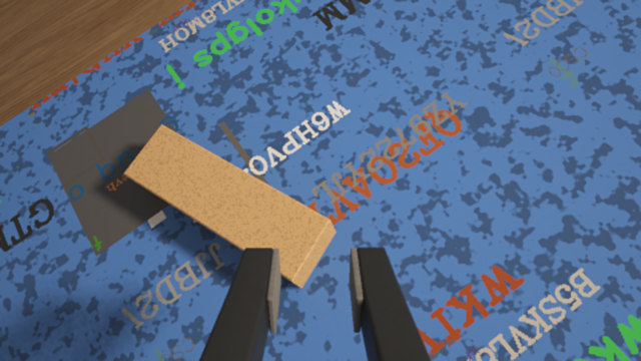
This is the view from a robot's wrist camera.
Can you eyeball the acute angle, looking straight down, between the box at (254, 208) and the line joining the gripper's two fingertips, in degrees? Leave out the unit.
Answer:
32
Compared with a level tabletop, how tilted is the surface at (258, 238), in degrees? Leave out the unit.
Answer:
0
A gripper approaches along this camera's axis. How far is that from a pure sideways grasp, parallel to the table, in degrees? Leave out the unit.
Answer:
68
